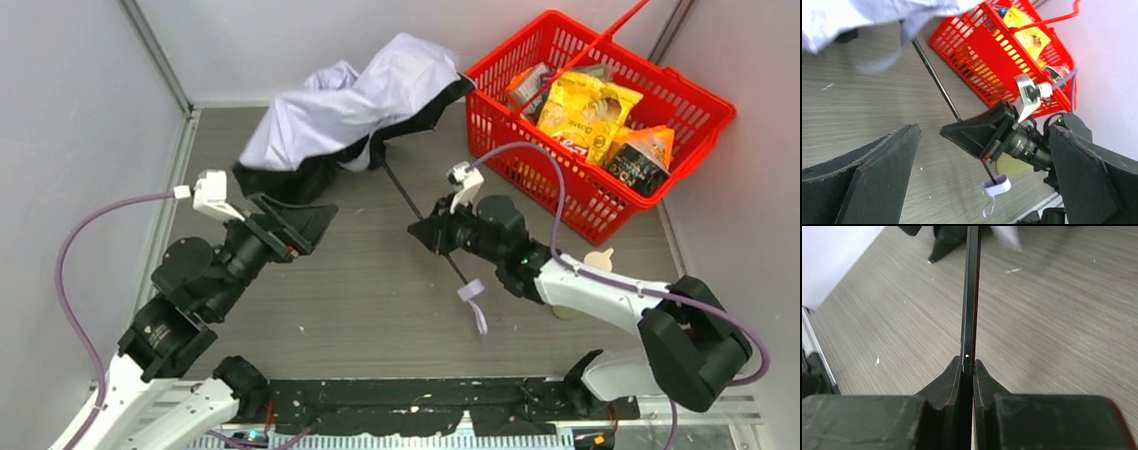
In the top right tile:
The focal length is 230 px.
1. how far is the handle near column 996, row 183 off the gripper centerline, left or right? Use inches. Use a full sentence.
The lateral offset of the handle near column 996, row 183 from the gripper fingertips is 0.8 in right.
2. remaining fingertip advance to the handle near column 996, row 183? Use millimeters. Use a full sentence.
Moving straight along its axis, the tool tip reaches the level of the handle near column 996, row 183 after 77 mm.
